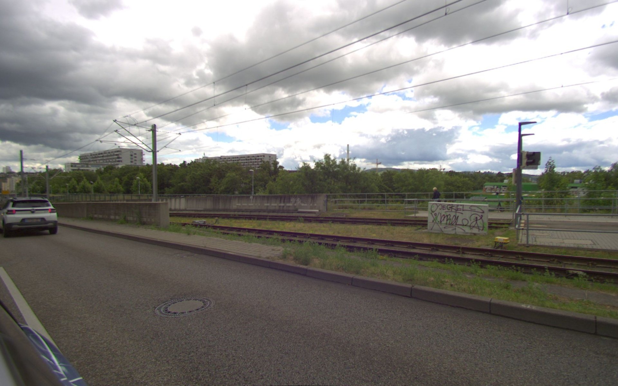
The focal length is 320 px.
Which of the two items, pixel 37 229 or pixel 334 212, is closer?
pixel 37 229

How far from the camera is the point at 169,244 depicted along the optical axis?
30.9 feet

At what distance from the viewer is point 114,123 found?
79.3 ft

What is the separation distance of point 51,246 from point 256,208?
680 inches

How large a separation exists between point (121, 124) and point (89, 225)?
423 inches

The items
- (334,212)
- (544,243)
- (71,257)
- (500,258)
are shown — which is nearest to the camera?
(71,257)

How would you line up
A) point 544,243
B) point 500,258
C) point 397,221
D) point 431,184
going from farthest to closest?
point 431,184 > point 397,221 > point 544,243 > point 500,258

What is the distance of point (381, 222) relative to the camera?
16979 mm

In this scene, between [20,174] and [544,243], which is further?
[20,174]

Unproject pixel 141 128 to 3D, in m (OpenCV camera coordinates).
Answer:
(-13.01, -4.90, 25.60)

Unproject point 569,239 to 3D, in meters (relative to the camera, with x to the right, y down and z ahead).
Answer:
(8.31, 1.44, 10.06)

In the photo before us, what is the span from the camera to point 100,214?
18.7m

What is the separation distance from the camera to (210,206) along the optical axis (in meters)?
31.1

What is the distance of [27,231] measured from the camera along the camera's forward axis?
11952mm

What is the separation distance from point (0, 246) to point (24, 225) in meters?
1.63

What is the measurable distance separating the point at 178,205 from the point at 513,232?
3118 cm

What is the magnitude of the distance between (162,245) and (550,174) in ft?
81.9

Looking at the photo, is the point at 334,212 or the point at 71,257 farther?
the point at 334,212

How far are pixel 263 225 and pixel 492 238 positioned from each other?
1139 cm

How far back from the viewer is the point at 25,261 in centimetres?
771

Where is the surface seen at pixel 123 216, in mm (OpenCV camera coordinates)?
(-9230, 1229, 16396)

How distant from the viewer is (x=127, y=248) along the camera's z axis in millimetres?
9738

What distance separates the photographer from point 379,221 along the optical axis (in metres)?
18.5
